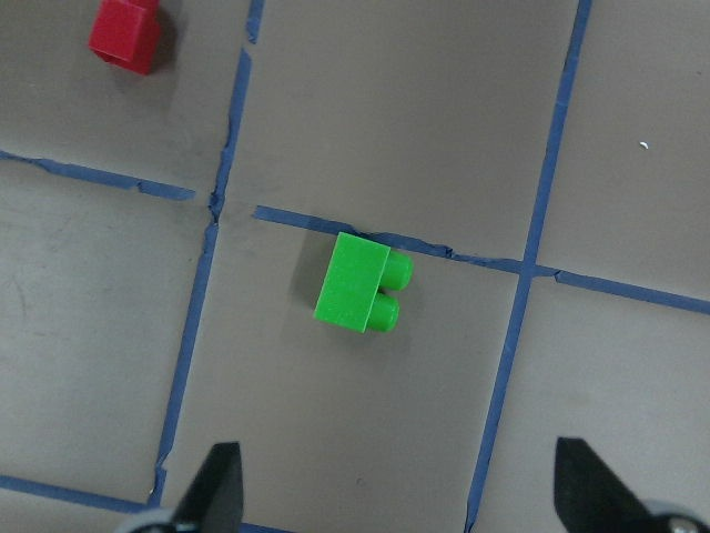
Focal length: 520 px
Is the green brick at 361,283 less than 60 centimetres away from where the picture was taken?
Yes.
In this picture, how far from the camera is pixel 671,185?
~39.5 centimetres.
I'm trying to tell which is farther from the camera, pixel 595,516 or pixel 363,408.
Pixel 363,408.
